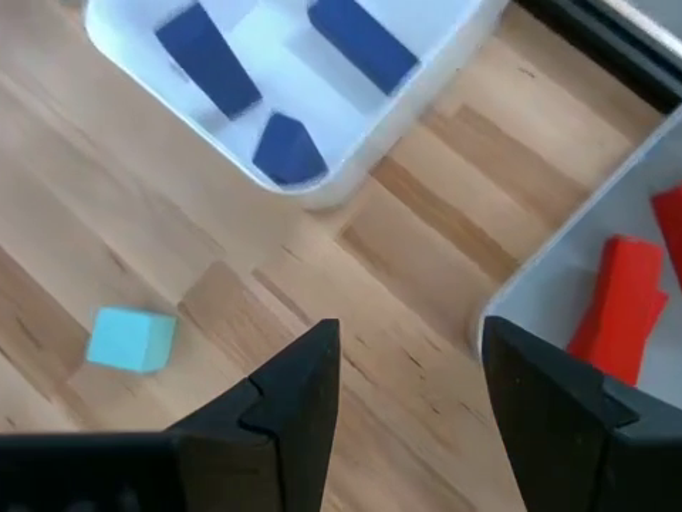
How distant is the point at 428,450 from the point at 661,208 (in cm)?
18.7

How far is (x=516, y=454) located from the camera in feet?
0.281

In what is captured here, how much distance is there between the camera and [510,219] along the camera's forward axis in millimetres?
261

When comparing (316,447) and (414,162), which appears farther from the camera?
(414,162)

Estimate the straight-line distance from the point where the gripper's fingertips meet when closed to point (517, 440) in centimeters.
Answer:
3.2

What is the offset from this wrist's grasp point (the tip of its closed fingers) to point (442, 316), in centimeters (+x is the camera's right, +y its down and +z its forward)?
(4.0, 1.5, 15.1)

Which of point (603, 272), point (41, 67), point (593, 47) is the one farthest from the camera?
point (41, 67)

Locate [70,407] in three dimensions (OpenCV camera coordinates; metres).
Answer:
(-0.155, 0.087, 0.274)

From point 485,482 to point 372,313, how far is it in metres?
0.111

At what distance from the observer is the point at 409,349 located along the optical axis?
0.259m

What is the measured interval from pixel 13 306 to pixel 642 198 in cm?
37.4

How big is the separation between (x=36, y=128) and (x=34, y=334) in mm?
126

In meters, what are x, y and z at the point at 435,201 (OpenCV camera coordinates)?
(0.056, -0.032, 0.267)

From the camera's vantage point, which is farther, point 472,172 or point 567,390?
point 472,172

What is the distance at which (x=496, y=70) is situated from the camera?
0.272 m

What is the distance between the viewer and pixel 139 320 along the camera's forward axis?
0.811 feet

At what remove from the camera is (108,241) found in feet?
0.932

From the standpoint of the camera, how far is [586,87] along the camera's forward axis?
0.872 ft

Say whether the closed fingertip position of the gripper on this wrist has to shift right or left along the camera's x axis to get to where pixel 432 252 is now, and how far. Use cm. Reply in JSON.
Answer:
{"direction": "right", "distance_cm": 3.5}

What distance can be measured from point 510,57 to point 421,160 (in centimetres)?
8.4

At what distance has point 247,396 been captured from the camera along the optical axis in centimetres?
7.0

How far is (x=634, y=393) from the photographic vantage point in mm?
65

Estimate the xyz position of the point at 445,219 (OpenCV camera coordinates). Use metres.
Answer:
(0.061, -0.021, 0.265)

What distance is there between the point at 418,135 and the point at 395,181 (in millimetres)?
31

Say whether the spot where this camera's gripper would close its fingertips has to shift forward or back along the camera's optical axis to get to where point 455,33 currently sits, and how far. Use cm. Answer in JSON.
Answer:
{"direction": "forward", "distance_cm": 9.0}

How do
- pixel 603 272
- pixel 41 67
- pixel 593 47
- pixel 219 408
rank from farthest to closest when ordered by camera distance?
pixel 41 67 > pixel 593 47 > pixel 603 272 > pixel 219 408

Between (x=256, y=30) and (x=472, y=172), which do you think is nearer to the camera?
(x=472, y=172)
